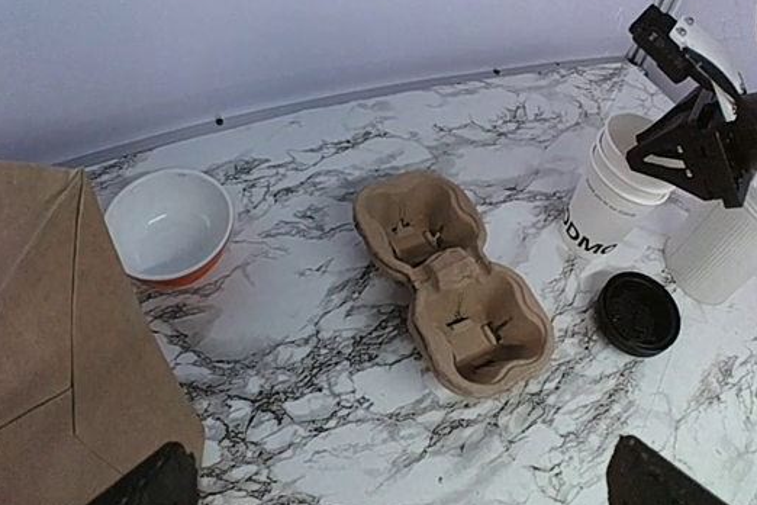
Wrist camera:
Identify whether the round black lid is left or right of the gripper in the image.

right

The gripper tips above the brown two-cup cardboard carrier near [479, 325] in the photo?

no

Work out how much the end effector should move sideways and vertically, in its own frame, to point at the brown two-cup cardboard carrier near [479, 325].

right by 7.0cm and down by 16.7cm

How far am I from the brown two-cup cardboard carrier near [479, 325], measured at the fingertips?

32.6cm

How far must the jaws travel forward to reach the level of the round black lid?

30.5cm

